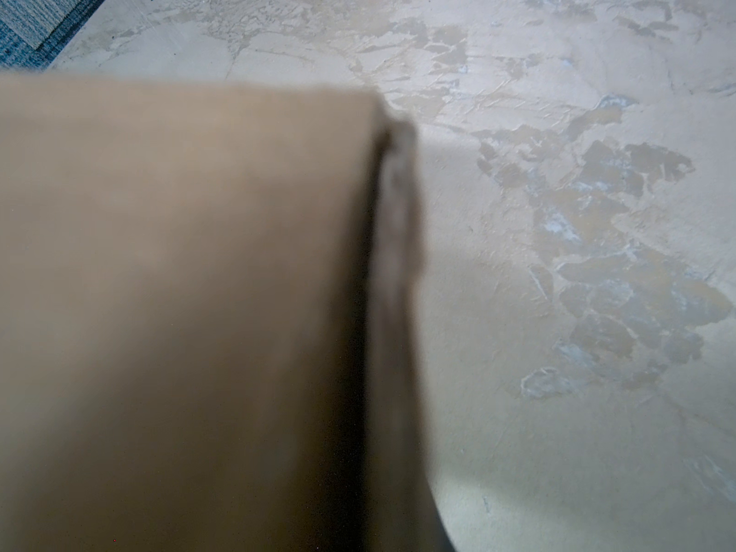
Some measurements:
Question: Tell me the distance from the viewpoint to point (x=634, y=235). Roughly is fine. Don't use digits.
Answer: seventeen centimetres

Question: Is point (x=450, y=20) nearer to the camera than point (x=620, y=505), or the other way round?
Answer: point (x=620, y=505)

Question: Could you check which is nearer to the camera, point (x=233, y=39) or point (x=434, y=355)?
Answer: point (x=434, y=355)

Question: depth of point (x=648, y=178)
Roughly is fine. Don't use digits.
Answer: eighteen centimetres

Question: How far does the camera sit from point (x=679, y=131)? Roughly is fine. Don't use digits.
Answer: nineteen centimetres

